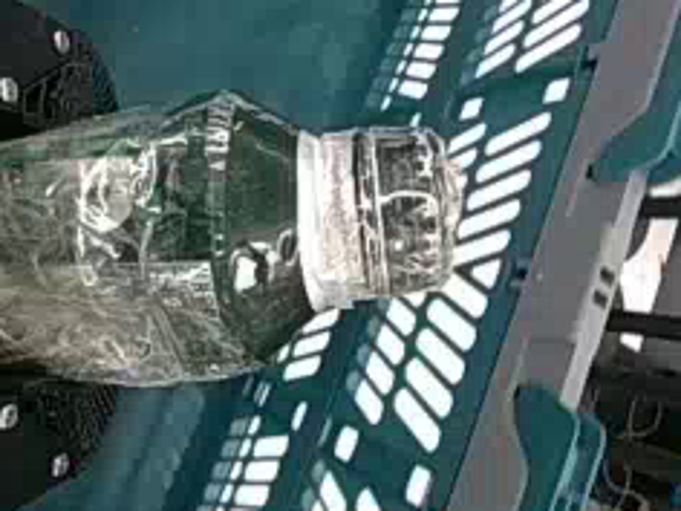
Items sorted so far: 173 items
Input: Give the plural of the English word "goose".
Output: Geese
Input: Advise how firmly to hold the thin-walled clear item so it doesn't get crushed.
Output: Gently, with light pressure
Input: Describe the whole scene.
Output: A clear plastic bottle lies sideways across the view, with its neck and cap pointing right. Behind it is a teal plastic crate or basket with rows of slots that let bright light through. Dark, rounded parts with metal screws show at the left edge, and there is a grey strip on the right.
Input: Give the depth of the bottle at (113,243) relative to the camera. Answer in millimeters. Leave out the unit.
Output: 135
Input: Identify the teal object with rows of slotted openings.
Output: It is a plastic crate or basket.
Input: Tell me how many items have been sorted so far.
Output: 173 items
